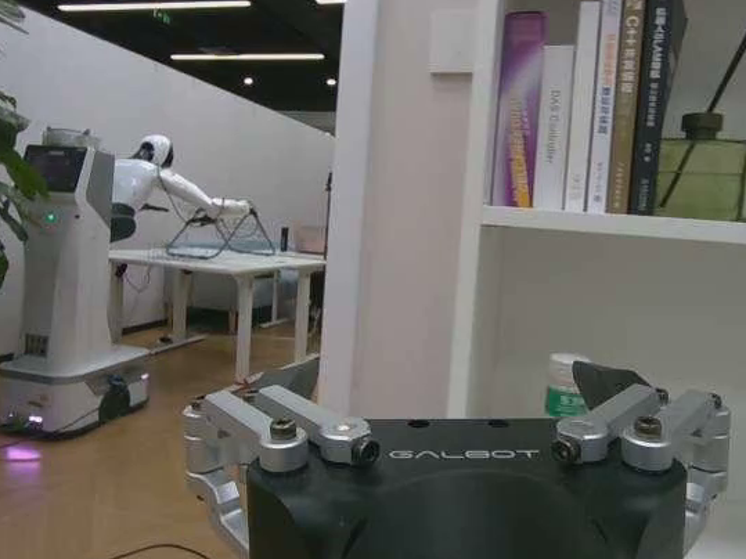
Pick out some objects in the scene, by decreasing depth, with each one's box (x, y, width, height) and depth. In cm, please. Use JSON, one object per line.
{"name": "white table", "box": [109, 249, 216, 133], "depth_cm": 301.5}
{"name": "purple book", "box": [491, 12, 56, 196], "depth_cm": 56.4}
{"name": "white book", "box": [533, 46, 41, 164], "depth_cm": 55.8}
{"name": "white book", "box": [565, 1, 36, 211], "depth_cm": 54.1}
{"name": "white green bottle", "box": [545, 353, 45, 65], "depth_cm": 51.9}

